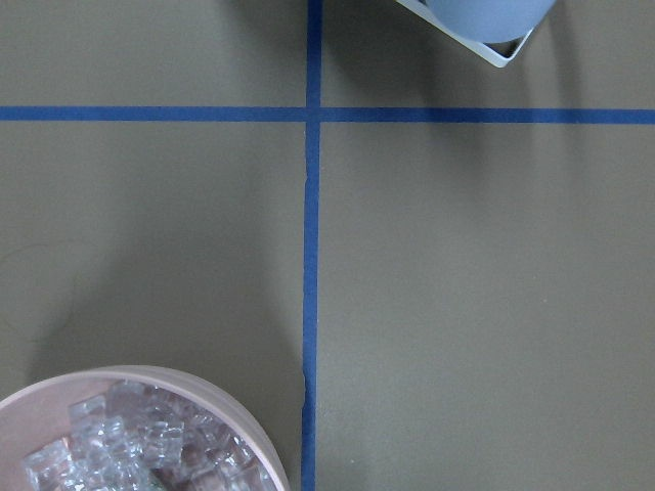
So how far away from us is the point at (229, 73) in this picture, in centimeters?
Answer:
From the look of it, the point at (229, 73) is 33.1 centimeters from the camera.
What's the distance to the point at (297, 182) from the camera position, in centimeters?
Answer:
The point at (297, 182) lies at roughly 33.4 centimeters from the camera.
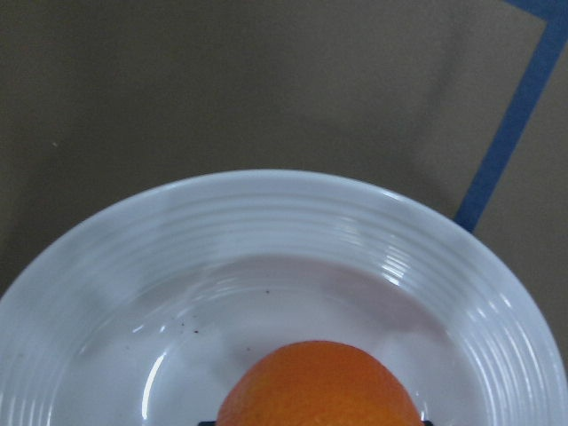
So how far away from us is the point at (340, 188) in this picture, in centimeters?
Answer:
From the look of it, the point at (340, 188) is 12.4 centimeters from the camera.
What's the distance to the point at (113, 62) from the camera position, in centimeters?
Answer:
The point at (113, 62) lies at roughly 14.9 centimeters from the camera.
